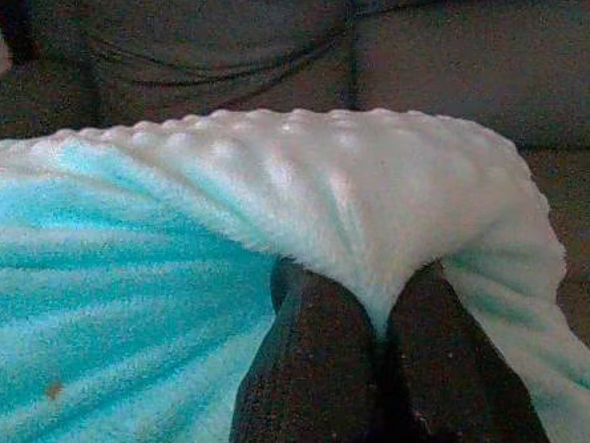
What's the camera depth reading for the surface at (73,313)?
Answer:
approx. 10.1cm
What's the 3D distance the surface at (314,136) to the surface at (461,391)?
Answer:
approx. 6.2cm
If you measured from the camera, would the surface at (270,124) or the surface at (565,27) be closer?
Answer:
the surface at (270,124)
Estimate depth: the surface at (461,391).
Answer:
approx. 6.3cm
